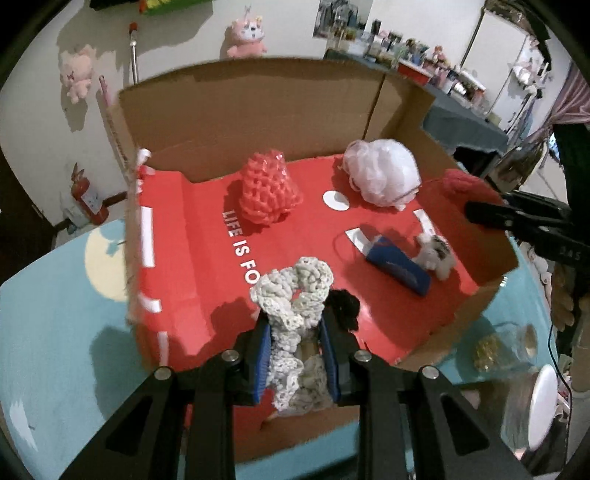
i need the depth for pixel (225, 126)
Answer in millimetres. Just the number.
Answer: 186
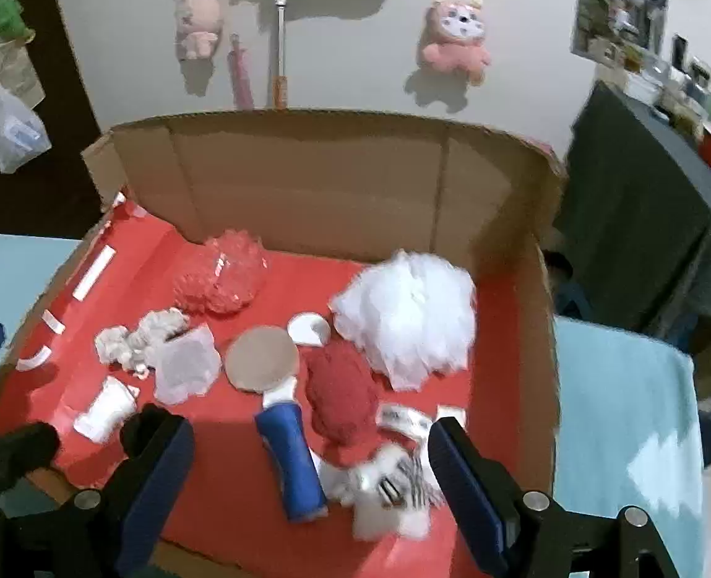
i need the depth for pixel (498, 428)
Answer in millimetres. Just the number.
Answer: 214
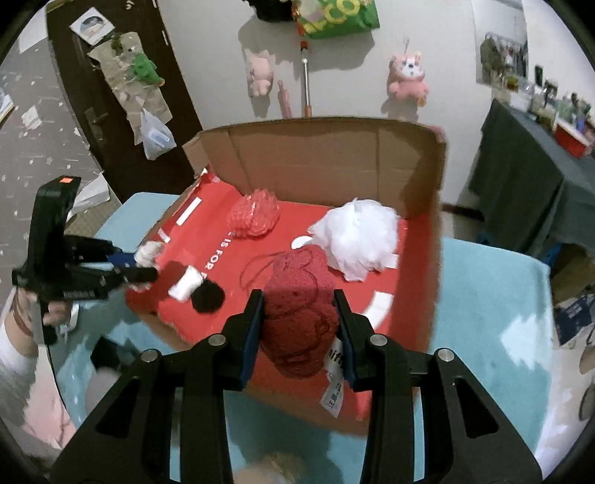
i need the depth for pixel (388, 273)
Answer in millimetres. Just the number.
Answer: 240
